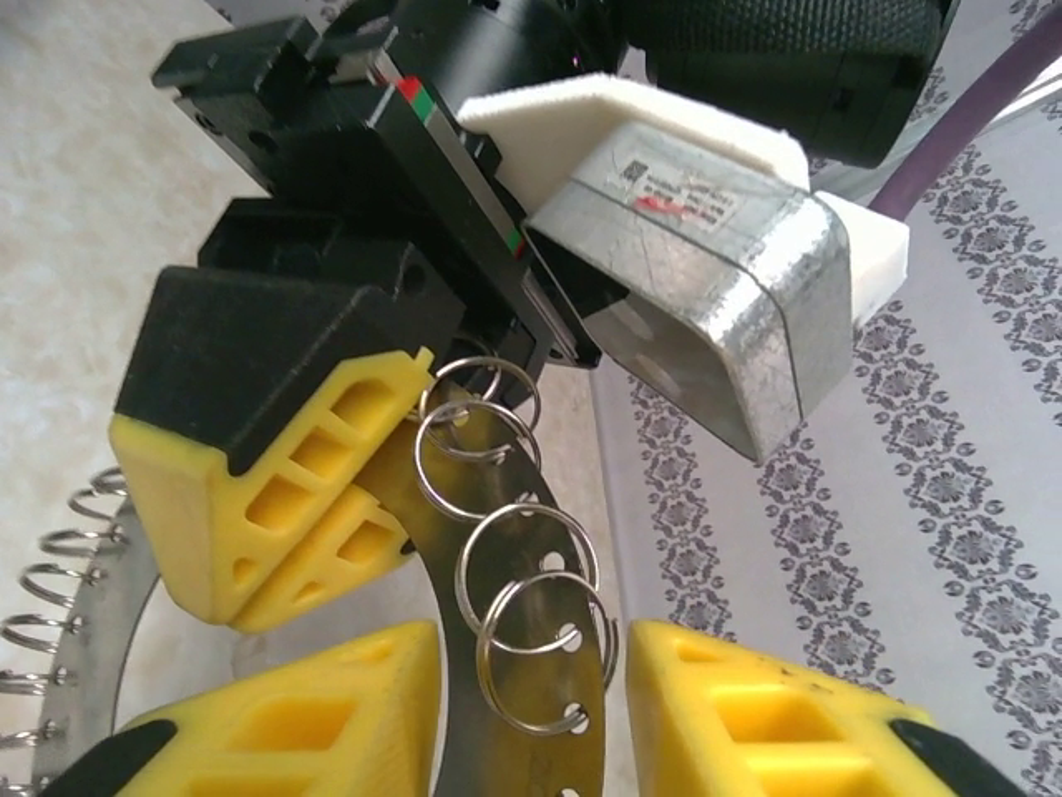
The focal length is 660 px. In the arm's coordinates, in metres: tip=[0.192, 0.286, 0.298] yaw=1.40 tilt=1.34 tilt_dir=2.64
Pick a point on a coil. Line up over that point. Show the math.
Coil: pixel (437, 419)
Where the gripper would land: (494, 664)
Offset right in the picture: about -0.011 m
Offset up in the picture: about 0.044 m
Picture right, in the arm's axes = (cos(yaw), sin(yaw)) = (cos(1.40), sin(1.40)) = (0.170, 0.985)
Picture up, in the arm's axes = (-sin(yaw), cos(yaw)) = (-0.985, 0.170)
Move = offset right * picture right + offset up * picture up = -0.011 * (0.170, 0.985) + 0.044 * (-0.985, 0.170) = (-0.045, -0.003) m
Target = tip + move = (0.192, 0.286) + (-0.045, -0.003) = (0.147, 0.283) m
Distance to move = sqrt((-0.045)^2 + (-0.003)^2) = 0.045 m
Lined up already (within 0.02 m)? 0.045 >= 0.02, so no
